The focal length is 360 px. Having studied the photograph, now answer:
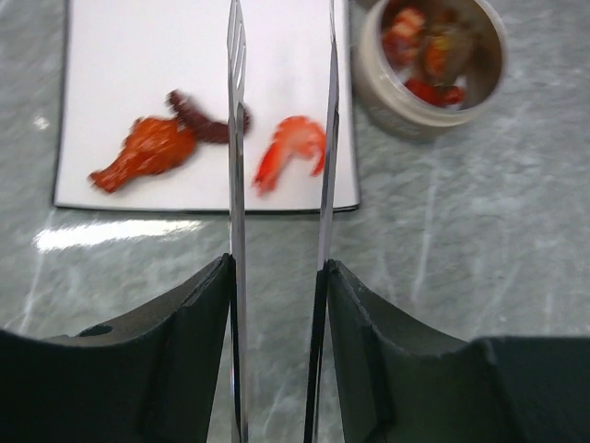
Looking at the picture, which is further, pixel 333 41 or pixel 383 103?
pixel 333 41

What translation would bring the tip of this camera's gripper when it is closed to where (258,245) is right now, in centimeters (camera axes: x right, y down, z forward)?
(-2.1, -0.1, 13.0)

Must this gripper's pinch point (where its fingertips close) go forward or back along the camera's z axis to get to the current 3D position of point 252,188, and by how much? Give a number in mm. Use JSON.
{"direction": "forward", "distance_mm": 119}

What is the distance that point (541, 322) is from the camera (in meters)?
0.313

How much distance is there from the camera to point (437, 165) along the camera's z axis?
31.5 cm

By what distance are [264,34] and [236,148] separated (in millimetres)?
100

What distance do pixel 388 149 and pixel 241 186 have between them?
0.432 feet

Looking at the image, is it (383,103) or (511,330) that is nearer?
(383,103)

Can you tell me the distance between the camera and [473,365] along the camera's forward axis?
0.119 feet

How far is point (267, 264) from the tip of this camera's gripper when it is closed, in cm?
13.0

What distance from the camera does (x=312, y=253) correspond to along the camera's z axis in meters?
0.285

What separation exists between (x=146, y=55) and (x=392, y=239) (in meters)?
0.240

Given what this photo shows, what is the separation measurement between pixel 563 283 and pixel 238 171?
0.999ft

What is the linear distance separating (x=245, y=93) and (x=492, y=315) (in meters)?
0.276

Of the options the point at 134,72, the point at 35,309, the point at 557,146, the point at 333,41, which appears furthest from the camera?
the point at 557,146

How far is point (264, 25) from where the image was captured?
290 mm

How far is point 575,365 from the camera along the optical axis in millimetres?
32

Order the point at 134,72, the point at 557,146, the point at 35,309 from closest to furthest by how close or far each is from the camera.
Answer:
1. the point at 35,309
2. the point at 134,72
3. the point at 557,146

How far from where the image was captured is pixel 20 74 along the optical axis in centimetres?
26.5

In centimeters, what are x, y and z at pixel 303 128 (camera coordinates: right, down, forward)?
(0.8, -7.2, 27.5)

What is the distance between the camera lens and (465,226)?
312 millimetres

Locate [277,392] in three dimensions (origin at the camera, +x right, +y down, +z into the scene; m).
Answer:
(-0.012, 0.125, 0.267)

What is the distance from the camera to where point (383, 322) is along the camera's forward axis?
0.083m

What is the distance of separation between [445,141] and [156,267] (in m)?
0.264

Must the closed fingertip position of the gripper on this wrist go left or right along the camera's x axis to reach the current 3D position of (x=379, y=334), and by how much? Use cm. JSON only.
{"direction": "right", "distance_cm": 2.3}

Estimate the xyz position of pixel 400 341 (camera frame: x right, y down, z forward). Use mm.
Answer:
(21, 23, 70)

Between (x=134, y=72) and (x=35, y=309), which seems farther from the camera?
(x=134, y=72)
